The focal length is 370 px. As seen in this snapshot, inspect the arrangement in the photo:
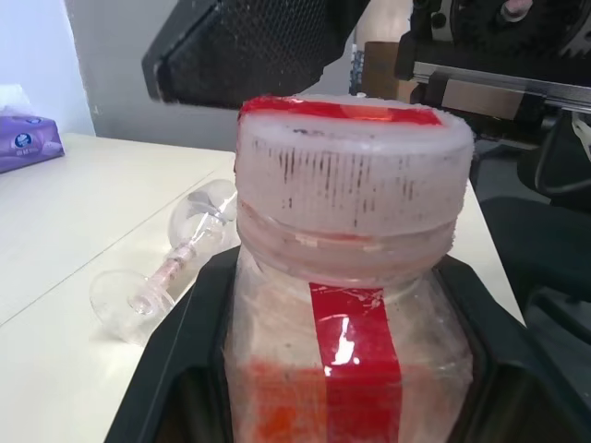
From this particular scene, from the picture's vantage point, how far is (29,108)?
1.894 ft

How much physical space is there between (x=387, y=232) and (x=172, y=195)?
450 mm

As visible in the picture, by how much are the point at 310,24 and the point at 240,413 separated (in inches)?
3.02

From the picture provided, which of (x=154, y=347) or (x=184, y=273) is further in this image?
(x=184, y=273)

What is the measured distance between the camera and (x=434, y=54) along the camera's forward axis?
110 millimetres

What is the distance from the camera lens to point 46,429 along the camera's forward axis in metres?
0.198

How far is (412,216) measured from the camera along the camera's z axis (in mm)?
56

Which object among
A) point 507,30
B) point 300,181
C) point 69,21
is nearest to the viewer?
point 300,181

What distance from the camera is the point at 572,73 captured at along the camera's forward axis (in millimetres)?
97

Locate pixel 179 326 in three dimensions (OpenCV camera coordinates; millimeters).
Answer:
(-21, 18, 65)

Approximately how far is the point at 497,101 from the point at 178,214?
0.840ft

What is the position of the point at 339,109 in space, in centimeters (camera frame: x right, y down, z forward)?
(0.8, -2.0, 6.3)

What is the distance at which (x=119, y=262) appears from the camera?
0.338 m

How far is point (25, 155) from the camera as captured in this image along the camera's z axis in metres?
0.546

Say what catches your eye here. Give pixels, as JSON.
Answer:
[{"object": "wine glass", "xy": [171, 268]}]

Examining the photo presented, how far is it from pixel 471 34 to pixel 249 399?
4.33 inches

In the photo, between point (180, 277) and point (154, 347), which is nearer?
point (154, 347)

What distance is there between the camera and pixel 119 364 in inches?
9.43
